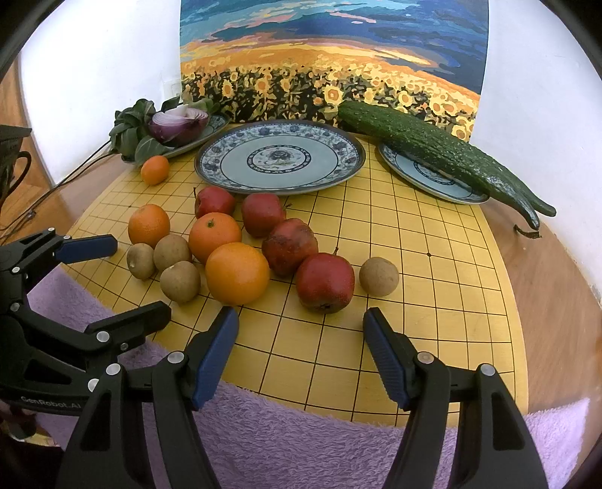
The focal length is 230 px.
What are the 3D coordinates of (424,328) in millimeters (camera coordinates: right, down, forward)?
(74, 46, 119)

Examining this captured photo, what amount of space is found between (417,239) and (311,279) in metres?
0.105

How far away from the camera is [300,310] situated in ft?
0.421

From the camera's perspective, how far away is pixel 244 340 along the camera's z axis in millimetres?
116

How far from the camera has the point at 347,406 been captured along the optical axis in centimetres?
9.3

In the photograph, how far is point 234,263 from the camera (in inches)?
4.43

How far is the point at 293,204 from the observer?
18.8cm

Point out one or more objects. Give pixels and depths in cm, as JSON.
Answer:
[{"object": "red apple", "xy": [326, 282], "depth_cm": 10.8}, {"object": "smaller plate", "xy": [425, 177], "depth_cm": 22.1}, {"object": "cucumber", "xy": [433, 151], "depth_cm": 19.7}]

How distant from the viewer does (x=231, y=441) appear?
0.244 feet

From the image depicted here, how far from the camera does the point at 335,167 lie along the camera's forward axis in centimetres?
21.7

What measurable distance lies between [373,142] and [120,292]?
1.071ft

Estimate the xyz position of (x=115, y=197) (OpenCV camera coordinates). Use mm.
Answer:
(-223, -65, 205)

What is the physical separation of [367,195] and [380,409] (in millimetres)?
170

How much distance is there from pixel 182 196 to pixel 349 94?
261 millimetres

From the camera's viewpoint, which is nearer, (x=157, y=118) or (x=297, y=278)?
(x=297, y=278)

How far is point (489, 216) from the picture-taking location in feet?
0.650

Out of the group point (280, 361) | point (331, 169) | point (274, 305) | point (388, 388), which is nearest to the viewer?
point (388, 388)

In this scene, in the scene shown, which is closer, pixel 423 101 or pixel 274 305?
pixel 274 305
